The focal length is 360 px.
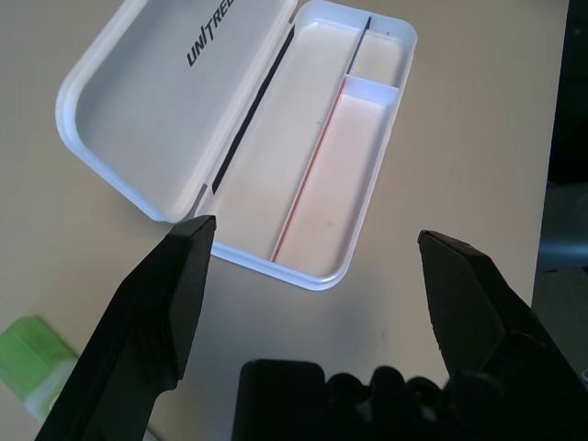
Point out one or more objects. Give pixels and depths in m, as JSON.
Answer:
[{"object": "pencil case", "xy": [165, 109], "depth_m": 0.168}]

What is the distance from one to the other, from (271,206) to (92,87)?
0.352 feet

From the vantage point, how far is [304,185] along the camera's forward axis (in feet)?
0.70

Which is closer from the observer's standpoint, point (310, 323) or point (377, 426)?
point (377, 426)

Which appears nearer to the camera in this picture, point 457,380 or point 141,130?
point 457,380

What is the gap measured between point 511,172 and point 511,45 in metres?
0.10

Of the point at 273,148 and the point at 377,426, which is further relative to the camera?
the point at 273,148

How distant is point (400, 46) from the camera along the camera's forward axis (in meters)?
0.26

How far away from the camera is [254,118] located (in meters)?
0.23

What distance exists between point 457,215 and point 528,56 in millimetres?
138

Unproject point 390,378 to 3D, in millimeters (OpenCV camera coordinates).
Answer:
(17, 28, 65)

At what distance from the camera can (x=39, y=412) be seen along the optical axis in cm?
16.9

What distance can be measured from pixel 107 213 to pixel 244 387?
181mm

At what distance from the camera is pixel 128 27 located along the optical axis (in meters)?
0.14

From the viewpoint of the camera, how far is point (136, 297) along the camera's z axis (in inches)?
3.15

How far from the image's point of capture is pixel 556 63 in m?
0.24

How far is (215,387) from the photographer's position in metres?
0.17

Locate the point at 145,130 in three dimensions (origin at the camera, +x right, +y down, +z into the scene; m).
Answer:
(-0.064, -0.039, 0.157)
